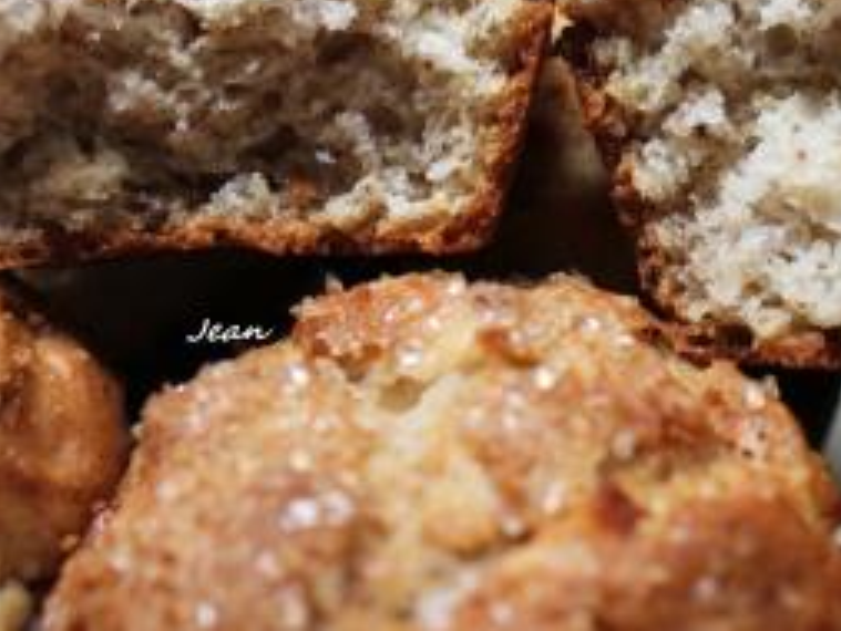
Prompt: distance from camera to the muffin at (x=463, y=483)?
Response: Around 0.234 m

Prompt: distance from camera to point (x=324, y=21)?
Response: Around 0.263 m

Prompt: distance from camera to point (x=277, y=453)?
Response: Around 0.238 m

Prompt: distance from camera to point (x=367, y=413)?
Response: Around 0.243 m

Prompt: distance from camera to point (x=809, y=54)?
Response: Around 0.266 m

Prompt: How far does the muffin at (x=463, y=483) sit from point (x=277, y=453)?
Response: Around 0.016 m

